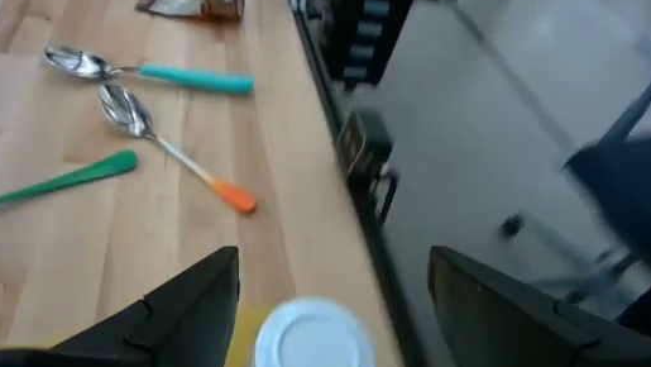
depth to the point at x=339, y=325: 15.3 cm
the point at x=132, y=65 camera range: 40.2 cm
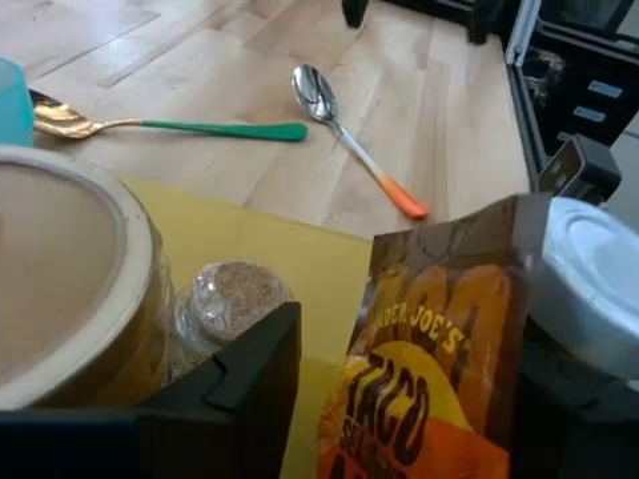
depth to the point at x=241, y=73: 36.9 cm
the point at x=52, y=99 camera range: 26.4 cm
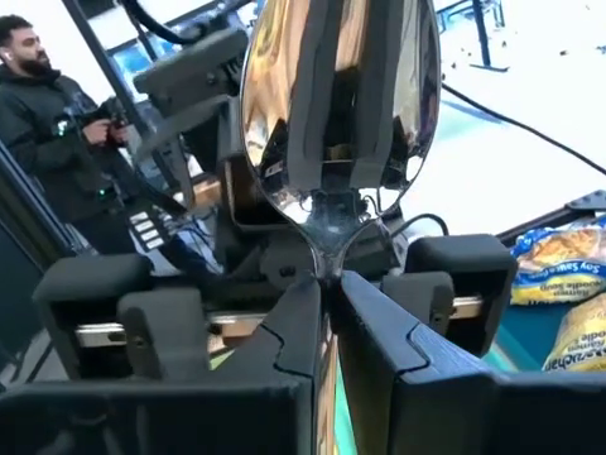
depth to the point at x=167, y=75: 19.2 cm
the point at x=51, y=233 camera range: 48.3 cm
